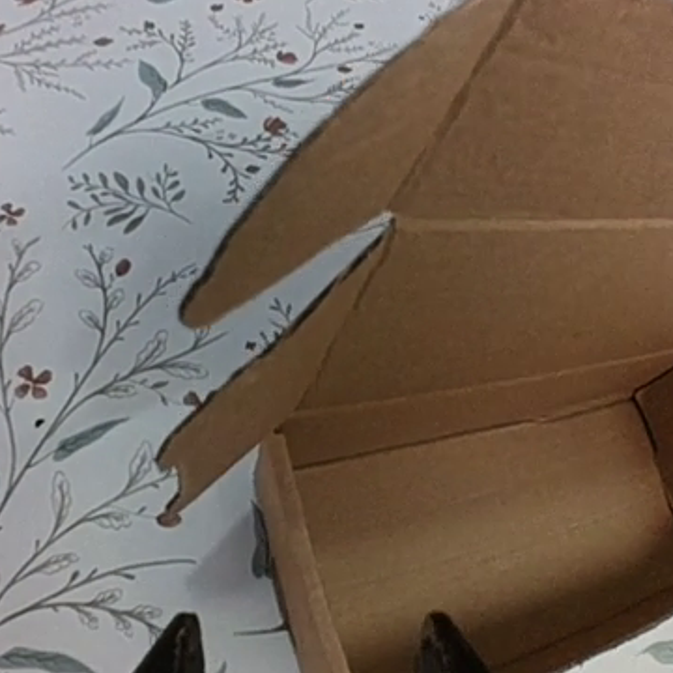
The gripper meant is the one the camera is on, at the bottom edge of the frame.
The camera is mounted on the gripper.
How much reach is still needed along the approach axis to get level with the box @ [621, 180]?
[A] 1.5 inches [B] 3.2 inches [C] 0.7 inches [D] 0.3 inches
A
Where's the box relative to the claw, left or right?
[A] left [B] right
B
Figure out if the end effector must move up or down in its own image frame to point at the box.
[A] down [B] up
B
